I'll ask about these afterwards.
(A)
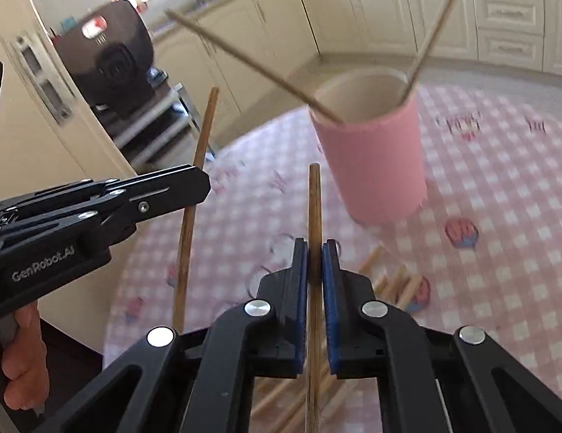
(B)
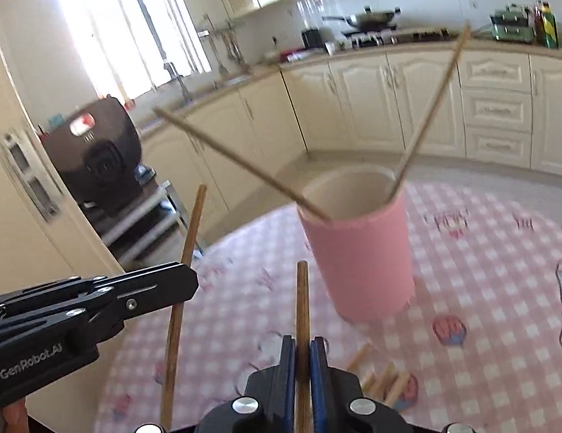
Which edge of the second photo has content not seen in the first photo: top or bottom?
top
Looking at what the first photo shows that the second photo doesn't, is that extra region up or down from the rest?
down
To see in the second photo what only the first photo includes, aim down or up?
down
